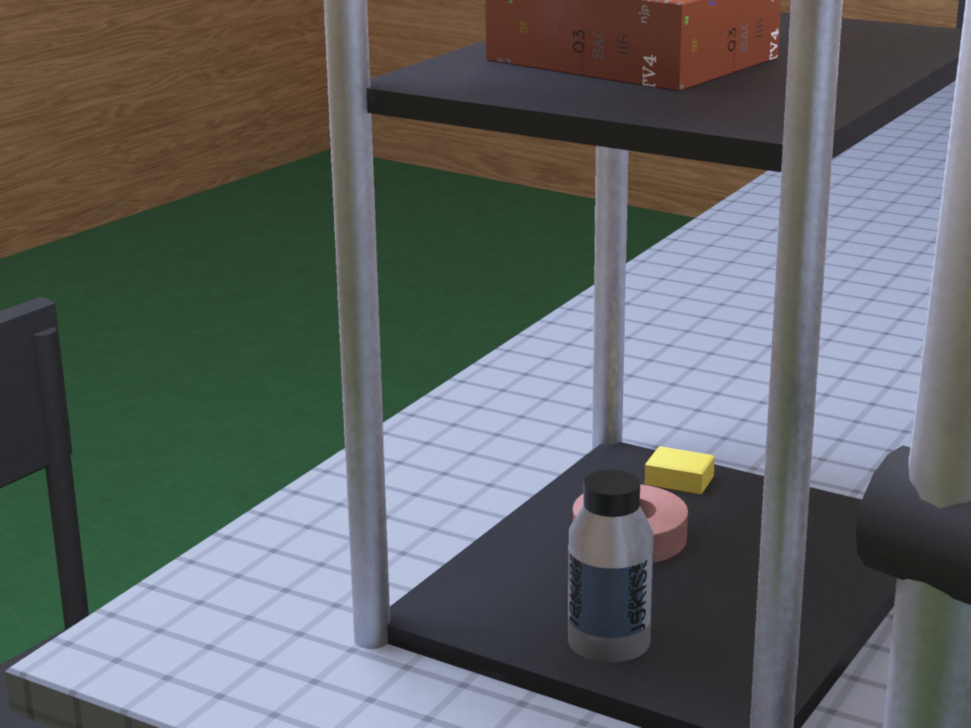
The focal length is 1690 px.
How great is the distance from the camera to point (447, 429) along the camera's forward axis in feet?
4.005

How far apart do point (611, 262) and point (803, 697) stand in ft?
1.141

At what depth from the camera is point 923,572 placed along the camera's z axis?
67.1 centimetres

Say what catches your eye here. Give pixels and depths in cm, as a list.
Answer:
- block (679,470): 108.9 cm

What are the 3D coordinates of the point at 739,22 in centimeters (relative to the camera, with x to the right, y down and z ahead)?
(12.7, -17.1, 84.5)

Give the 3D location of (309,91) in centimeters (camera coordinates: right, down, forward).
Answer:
(-56.6, -87.8, 543.8)

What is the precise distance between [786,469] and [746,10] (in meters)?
0.240

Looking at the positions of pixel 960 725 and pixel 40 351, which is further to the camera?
pixel 40 351

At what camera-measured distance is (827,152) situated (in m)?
0.711

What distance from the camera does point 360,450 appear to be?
90.0 centimetres

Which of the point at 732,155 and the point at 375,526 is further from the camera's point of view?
the point at 375,526

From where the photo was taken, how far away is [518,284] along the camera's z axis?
14.195 ft

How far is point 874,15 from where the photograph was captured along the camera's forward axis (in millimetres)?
4328

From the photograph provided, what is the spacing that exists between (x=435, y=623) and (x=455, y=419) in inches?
12.10

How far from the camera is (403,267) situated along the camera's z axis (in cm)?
446.1

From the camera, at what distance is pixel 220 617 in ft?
3.215

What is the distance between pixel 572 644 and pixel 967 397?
33.6cm

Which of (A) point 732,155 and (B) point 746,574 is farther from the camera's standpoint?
(B) point 746,574
